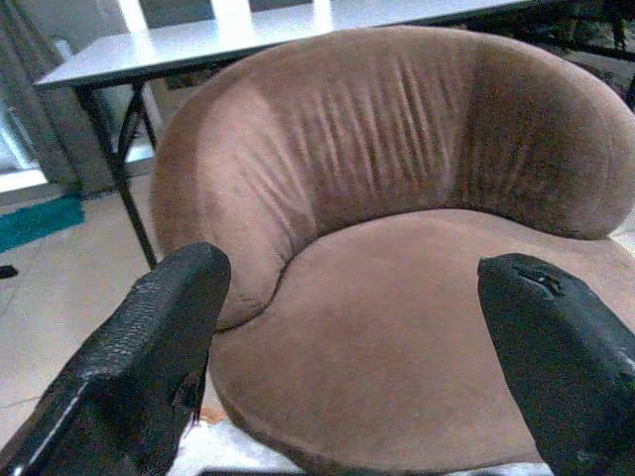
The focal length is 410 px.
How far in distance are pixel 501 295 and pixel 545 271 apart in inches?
0.41

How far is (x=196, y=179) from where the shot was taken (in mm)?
618

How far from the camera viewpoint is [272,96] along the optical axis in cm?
76.1

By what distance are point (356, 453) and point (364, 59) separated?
0.699 m

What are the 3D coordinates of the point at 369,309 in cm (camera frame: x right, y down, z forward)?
(7.6, 11.3, 63.5)

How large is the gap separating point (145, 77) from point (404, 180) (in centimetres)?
59.7

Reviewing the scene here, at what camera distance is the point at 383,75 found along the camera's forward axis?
812 millimetres

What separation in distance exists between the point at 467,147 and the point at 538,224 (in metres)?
0.208

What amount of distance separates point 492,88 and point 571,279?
0.815 metres

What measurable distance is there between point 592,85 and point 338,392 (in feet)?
2.247

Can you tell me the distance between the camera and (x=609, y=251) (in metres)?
0.738

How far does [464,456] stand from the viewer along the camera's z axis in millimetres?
489

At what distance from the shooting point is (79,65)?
3.133 feet

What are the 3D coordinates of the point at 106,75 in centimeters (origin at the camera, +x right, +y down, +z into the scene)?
(-45.0, -34.1, 84.5)

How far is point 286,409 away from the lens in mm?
557

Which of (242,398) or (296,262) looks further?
(296,262)

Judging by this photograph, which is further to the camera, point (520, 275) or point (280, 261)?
point (280, 261)

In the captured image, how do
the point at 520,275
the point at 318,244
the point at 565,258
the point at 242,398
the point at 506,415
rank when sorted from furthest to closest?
the point at 318,244 > the point at 565,258 > the point at 242,398 > the point at 506,415 > the point at 520,275

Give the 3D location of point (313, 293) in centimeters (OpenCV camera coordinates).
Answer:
(-1.4, 9.6, 70.5)

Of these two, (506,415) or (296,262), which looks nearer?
(506,415)

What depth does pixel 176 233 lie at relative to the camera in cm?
59.2

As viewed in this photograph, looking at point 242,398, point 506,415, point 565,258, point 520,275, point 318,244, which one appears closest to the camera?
point 520,275

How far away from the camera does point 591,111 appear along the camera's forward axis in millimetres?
695
